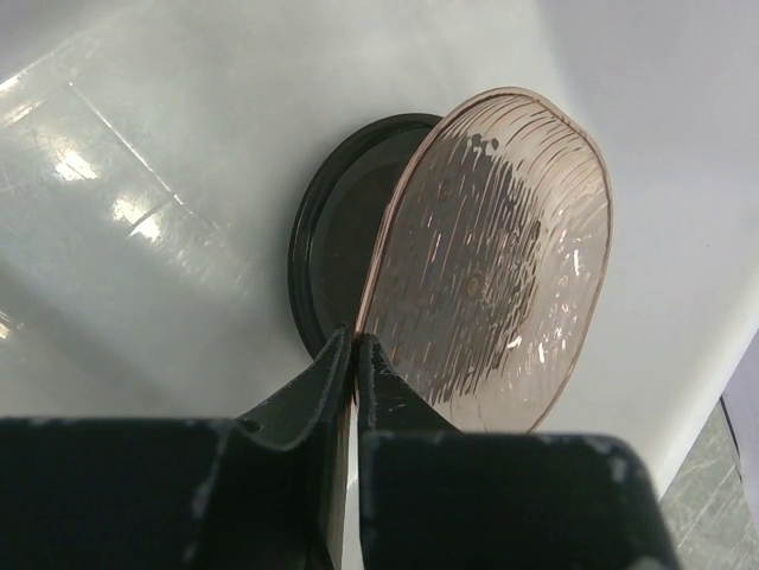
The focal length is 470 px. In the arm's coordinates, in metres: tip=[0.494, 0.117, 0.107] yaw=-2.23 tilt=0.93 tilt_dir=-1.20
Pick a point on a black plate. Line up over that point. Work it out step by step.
Black plate: at (340, 210)
Where the gripper would land: (263, 306)
Error right in the image ≈ 0.031 m
Error up in the image ≈ 0.045 m
Image right, in the arm's axes = (cos(yaw), sin(yaw)) = (cos(-2.23), sin(-2.23)) = (-0.612, -0.790)
Image up, in the arm's axes = (-sin(yaw), cos(yaw)) = (0.790, -0.612)
Move = error right * image right + error up * image up = 0.031 * (-0.612, -0.790) + 0.045 * (0.790, -0.612) = (0.017, -0.052) m
Goal = tip + move = (0.494, 0.117) + (0.017, -0.052) = (0.511, 0.065) m
Distance to move = sqrt(0.017^2 + (-0.052)^2) = 0.055 m
Already lined up (within 0.02 m)? 0.055 >= 0.02, so no
